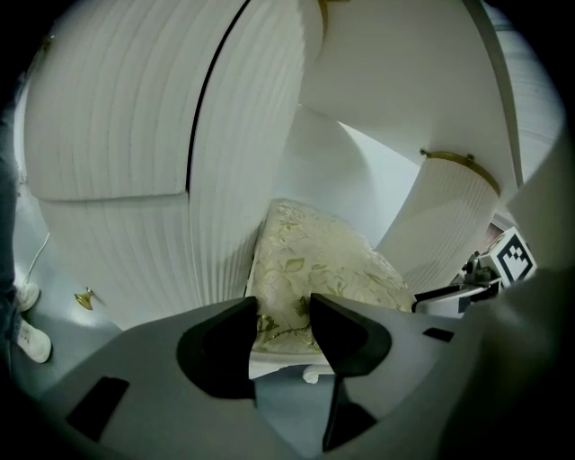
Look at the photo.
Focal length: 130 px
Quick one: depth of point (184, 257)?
4.1 in
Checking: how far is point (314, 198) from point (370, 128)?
13.7 in
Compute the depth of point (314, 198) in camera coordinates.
23.1 in
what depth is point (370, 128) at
13.3 in
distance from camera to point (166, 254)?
3.6 in
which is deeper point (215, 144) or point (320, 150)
point (320, 150)
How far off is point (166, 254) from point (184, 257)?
0.6 in
